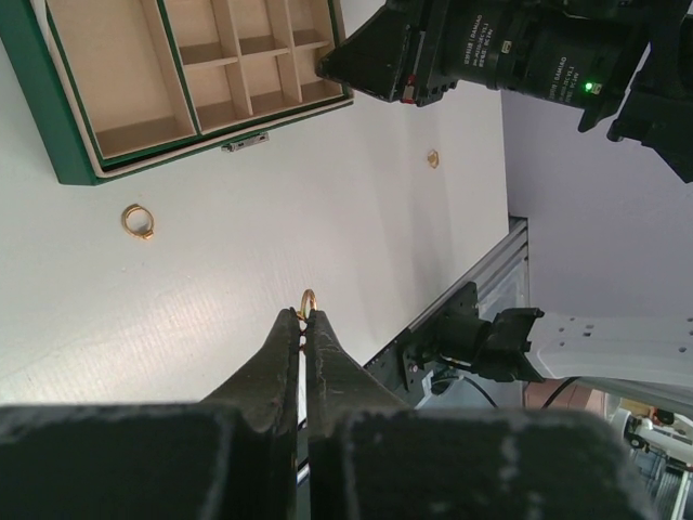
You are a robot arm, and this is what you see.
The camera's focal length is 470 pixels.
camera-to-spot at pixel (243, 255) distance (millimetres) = 401
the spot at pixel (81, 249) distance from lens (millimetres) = 298
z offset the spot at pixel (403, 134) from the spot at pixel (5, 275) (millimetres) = 286
